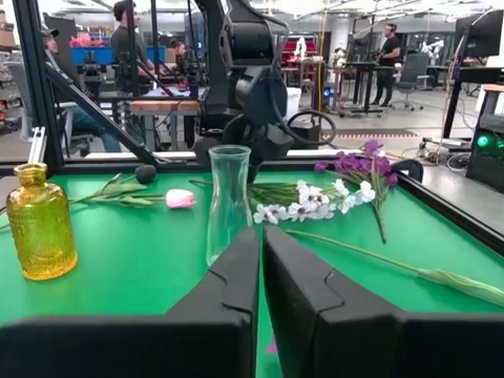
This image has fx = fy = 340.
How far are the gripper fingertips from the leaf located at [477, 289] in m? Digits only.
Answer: 0.372
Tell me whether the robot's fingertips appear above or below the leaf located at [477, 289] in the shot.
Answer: above
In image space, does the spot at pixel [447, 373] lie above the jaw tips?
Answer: no
